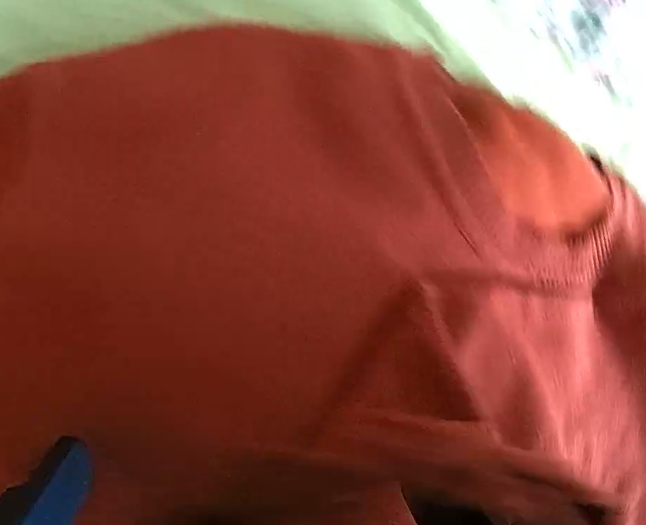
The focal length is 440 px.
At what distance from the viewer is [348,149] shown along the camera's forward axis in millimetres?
153

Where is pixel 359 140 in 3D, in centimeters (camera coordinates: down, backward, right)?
(-4.4, -15.5, 1.4)

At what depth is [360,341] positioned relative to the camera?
13.0cm

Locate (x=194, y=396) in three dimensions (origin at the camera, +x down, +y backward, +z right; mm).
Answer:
(36, -109, -34)

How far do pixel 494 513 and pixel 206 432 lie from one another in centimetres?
7.5

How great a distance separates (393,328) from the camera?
0.443ft

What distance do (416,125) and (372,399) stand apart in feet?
0.349

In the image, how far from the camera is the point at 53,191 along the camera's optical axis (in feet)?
0.364

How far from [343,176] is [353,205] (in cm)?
1.1

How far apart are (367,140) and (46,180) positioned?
0.110m

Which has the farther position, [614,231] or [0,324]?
[614,231]

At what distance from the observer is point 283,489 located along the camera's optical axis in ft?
0.356

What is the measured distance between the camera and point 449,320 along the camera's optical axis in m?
0.144

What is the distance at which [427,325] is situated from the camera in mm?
138

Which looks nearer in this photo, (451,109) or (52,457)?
(52,457)

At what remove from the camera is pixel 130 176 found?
121mm

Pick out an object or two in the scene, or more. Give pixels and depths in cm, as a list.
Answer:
- orange-red sweater (182, 272): 11.8 cm

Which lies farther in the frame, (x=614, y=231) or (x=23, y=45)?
(x=614, y=231)
